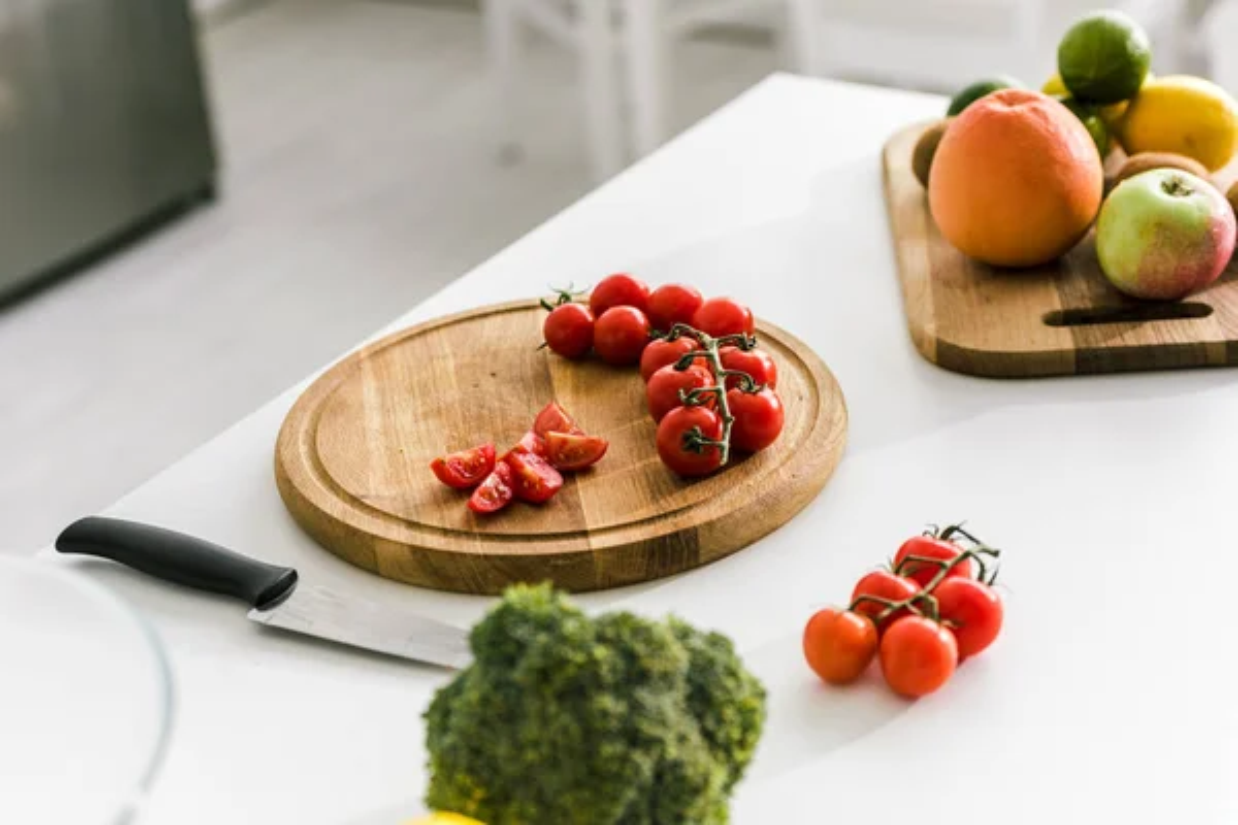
the red tomato at (917, 656) camera range:
1.17 meters
the orange citrus fruit at (1016, 180) camera range:
1.48 meters
the kitchen knife at (267, 590) camera range:
1.26 meters
